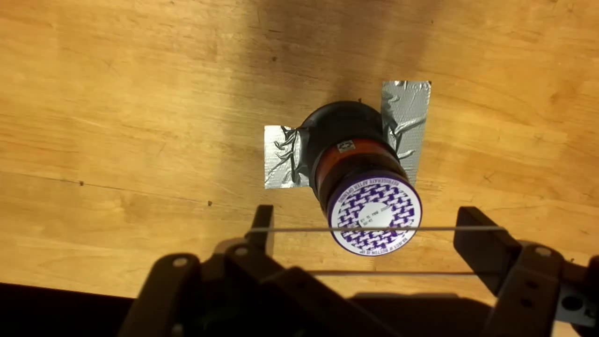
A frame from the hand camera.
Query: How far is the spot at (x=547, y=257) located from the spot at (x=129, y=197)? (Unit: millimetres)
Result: 374 millimetres.
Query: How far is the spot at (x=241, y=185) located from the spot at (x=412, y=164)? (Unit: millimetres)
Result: 187 millimetres.
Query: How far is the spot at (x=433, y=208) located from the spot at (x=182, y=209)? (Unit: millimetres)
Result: 283 millimetres.
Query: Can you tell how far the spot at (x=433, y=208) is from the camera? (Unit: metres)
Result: 0.393 metres.
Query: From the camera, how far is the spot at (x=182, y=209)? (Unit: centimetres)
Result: 38.1 centimetres.
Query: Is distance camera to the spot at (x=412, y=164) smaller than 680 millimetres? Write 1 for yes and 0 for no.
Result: 1
